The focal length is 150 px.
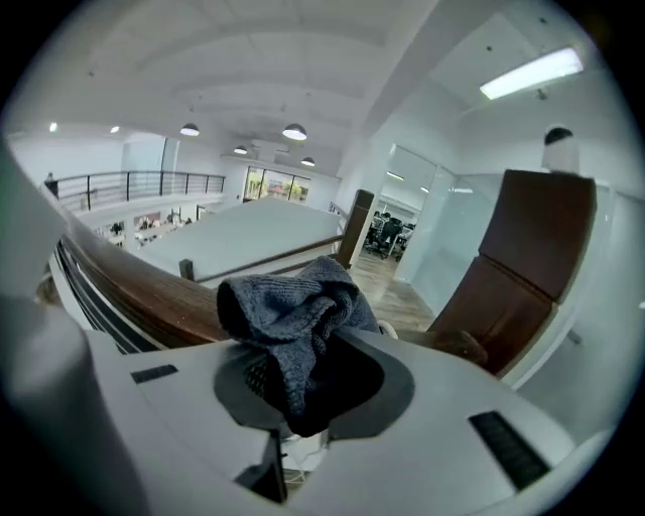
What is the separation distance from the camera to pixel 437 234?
2562 mm

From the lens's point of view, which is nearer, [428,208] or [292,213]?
[292,213]

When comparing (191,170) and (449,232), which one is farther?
(191,170)

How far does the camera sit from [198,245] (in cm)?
181.6

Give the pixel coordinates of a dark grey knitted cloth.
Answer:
(293, 308)

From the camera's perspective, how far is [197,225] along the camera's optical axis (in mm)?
1723

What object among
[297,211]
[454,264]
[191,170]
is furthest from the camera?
[191,170]

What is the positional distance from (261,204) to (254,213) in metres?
0.14

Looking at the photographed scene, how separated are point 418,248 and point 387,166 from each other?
5.612 ft

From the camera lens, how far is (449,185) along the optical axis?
231.1 centimetres

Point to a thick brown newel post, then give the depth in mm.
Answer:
(355, 228), 1493 mm

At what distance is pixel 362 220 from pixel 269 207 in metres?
1.00

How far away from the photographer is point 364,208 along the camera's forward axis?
1.42m

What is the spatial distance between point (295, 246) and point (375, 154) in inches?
81.63

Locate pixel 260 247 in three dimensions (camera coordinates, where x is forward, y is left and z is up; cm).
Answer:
(175.4, 72.0, 7.3)

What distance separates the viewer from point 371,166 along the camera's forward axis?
7.617ft

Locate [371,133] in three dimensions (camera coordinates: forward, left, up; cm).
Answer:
(179.9, -72.7, 172.3)

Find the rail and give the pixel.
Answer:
(151, 297)

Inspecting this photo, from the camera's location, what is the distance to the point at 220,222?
1.69 metres

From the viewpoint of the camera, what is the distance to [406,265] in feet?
9.70
